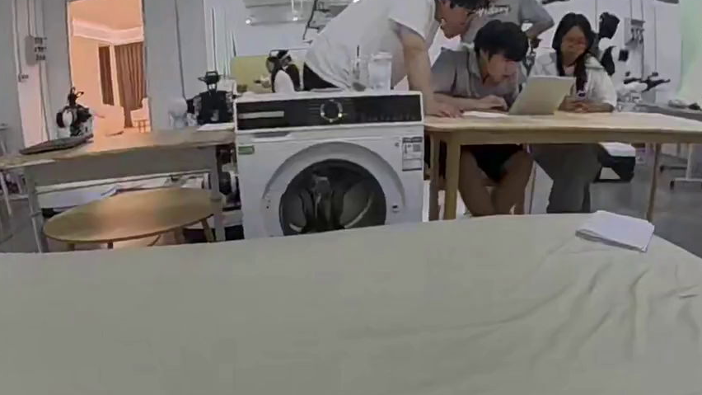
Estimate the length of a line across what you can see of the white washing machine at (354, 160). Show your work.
Physical size: about 57.9 cm
Edge pixels: (237, 167), (423, 156)
Size in pixels = sqrt((423 - 237)^2 + (167 - 156)^2) = 186 px
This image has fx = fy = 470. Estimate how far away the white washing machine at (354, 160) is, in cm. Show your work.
Depth = focal length * physical size / size in pixels = 470 * 57.9 / 186 = 146.3 cm
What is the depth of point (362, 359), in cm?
52.8
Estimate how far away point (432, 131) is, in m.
1.439
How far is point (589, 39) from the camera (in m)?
2.075
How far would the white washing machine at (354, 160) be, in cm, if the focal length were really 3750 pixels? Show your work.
Depth = focal length * physical size / size in pixels = 3750 * 57.9 / 186 = 1167.3 cm
